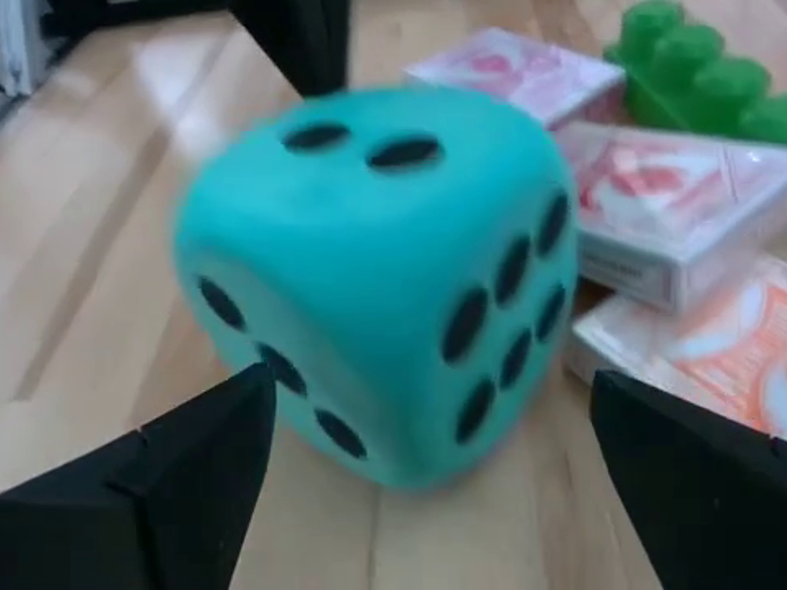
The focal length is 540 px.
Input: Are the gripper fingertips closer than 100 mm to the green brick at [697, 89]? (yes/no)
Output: no
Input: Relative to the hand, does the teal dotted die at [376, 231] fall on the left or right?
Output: I'd say left.
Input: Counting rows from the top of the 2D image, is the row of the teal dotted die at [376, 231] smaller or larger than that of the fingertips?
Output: The row number is smaller for the teal dotted die at [376, 231].
